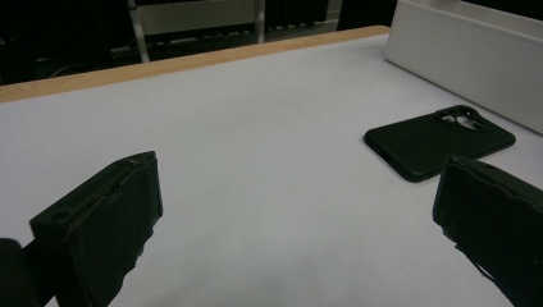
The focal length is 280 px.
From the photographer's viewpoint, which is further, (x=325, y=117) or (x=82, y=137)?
(x=325, y=117)

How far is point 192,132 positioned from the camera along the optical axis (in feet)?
0.972

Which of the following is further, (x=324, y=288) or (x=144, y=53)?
(x=144, y=53)

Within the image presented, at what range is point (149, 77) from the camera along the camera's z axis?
0.420 meters

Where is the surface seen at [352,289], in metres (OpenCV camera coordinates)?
(0.053, 0.089, 0.181)

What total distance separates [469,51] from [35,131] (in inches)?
20.29

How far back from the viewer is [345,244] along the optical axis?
0.206 metres

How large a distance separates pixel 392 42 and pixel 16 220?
1.679 feet

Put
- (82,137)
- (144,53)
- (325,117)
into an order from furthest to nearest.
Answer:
(144,53) → (325,117) → (82,137)

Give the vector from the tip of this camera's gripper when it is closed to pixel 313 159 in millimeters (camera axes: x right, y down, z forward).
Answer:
(31, 3, 164)

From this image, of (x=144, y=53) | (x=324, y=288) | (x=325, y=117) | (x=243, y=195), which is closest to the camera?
(x=324, y=288)

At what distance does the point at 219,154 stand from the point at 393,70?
12.99 inches

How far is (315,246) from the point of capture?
0.669 feet

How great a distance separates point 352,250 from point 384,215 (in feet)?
0.152

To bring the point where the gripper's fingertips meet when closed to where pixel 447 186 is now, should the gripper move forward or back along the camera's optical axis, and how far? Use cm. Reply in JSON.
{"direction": "back", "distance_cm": 2.7}

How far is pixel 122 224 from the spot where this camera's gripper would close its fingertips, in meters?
0.065

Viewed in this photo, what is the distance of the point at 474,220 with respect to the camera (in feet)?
0.250

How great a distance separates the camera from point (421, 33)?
0.403 metres

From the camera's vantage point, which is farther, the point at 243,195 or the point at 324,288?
the point at 243,195

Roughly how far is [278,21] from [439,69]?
2276mm

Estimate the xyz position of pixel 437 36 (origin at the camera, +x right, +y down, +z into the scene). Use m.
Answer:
(0.232, -0.165, 0.386)

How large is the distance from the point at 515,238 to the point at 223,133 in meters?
0.259

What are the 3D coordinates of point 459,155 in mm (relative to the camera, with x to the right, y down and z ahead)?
(189, 1, 278)

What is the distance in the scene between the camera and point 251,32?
224.3 cm

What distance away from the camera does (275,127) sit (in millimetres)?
312

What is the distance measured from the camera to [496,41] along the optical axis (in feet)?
1.085

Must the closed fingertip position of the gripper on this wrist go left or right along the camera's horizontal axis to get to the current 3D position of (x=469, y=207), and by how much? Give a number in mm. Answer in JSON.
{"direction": "right", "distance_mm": 46}
